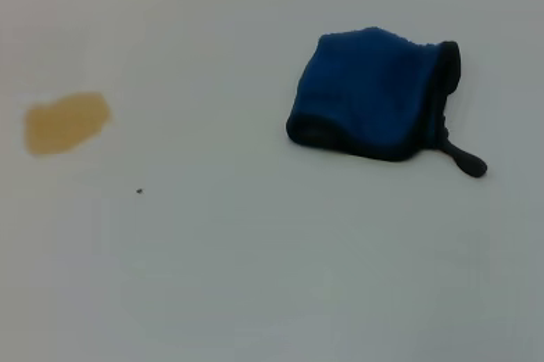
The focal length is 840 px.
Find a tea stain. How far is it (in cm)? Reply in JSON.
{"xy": [67, 121], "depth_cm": 64.4}
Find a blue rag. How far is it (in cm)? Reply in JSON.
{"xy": [375, 95], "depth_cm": 62.4}
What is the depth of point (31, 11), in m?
0.71
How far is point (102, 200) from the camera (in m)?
0.60
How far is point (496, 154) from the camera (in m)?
0.60
